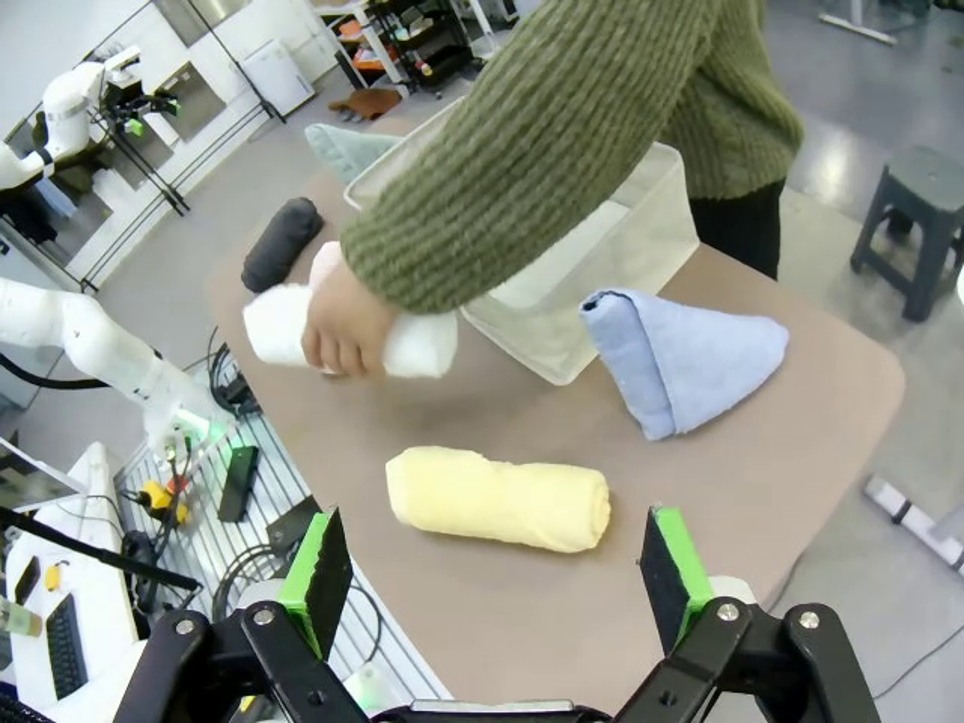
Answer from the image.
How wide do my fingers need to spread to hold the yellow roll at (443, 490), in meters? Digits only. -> 0.077
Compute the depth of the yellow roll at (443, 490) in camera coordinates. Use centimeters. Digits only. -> 54.1
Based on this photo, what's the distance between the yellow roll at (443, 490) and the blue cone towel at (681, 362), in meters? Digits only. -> 0.264
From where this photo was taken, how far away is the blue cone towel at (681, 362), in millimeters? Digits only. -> 482
